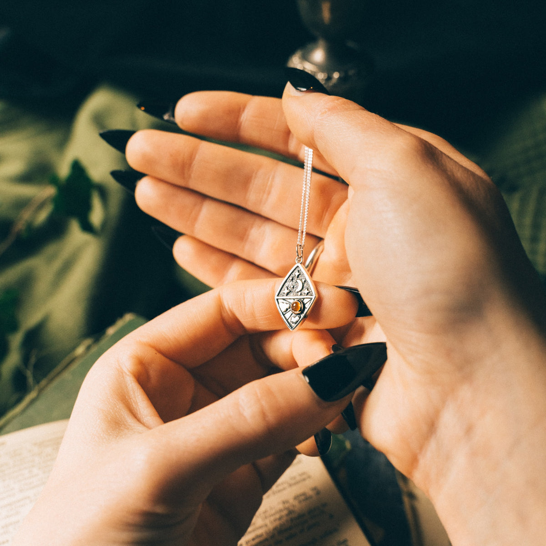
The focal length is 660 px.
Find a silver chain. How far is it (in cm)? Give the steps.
Location: (305, 204)
Opposite edges: (299, 263), (310, 148)
Apparent size = sqrt((310 - 299)^2 + (263 - 148)^2) = 116 px
True size ≈ 3.5 cm
Depth = focal length * true size / apparent size = 660 * 3.5 / 116 = 19.9 cm
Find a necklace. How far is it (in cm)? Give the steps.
Location: (298, 275)
Opposite edges: (293, 328), (309, 148)
Apparent size = sqrt((309 - 293)^2 + (328 - 148)^2) = 181 px
True size ≈ 4.6 cm
Depth = focal length * true size / apparent size = 660 * 4.6 / 181 = 16.8 cm
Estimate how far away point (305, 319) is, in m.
0.166
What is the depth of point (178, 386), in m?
0.172
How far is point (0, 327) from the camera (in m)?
0.233
